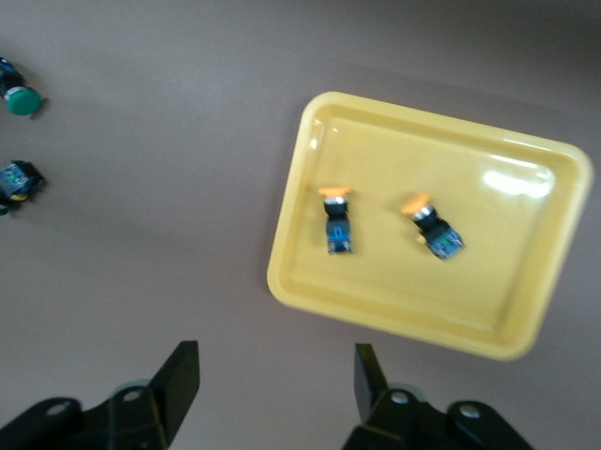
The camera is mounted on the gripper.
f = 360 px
Edge to edge, how wide is the yellow tray? Give it in centimeters.

33.6 centimetres.

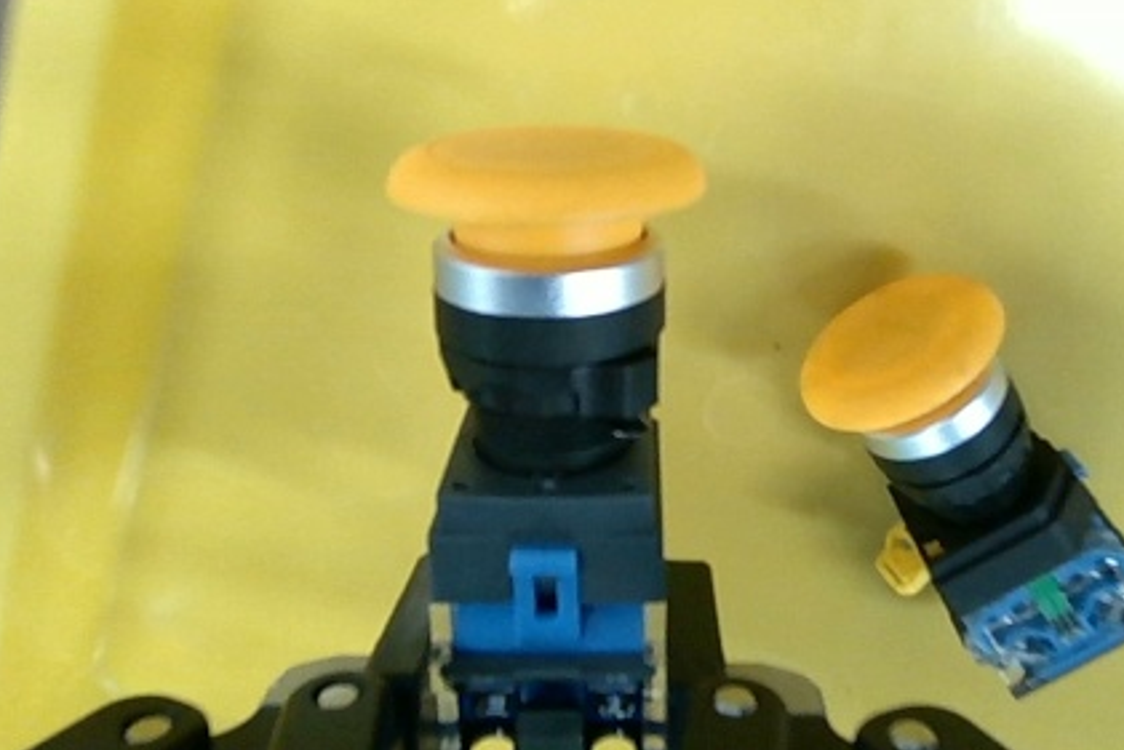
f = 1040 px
Edge to edge, how wide is the yellow button at (906, 353)? Give it in centimeters.

3.5 centimetres.

